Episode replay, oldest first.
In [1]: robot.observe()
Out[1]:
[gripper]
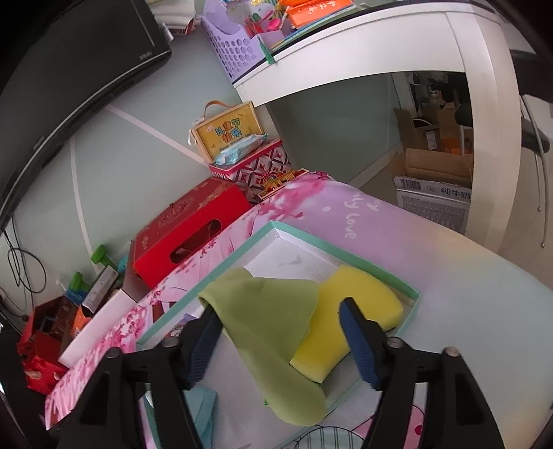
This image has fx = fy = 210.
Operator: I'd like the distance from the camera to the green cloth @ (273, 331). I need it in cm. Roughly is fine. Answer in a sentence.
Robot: In camera coordinates, the green cloth @ (273, 331) has a depth of 12 cm.
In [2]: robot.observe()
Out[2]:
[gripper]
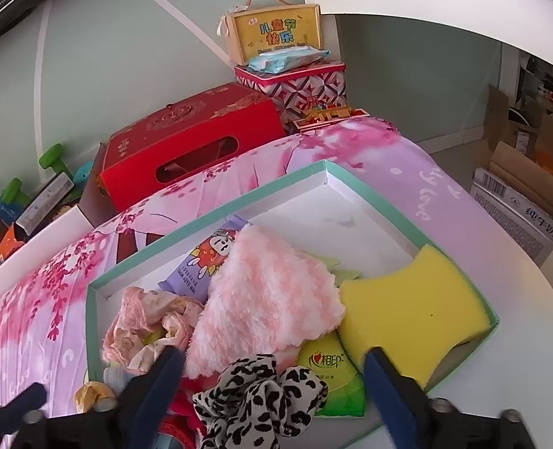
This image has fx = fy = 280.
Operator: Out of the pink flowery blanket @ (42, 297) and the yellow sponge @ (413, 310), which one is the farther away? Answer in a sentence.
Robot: Between the pink flowery blanket @ (42, 297) and the yellow sponge @ (413, 310), the more distant from the lens is the pink flowery blanket.
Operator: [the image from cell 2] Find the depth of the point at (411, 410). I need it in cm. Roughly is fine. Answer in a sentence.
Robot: The camera sees the point at (411, 410) at a depth of 6 cm.
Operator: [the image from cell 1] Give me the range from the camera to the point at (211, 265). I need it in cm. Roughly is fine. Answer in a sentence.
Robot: The depth of the point at (211, 265) is 35 cm.
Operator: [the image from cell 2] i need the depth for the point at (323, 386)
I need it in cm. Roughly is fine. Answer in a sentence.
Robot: The distance between the lens and the point at (323, 386) is 11 cm.
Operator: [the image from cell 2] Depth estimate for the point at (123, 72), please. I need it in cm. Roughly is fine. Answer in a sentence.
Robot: The point at (123, 72) has a depth from the camera of 52 cm.
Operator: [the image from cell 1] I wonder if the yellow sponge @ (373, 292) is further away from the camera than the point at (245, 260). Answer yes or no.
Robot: no
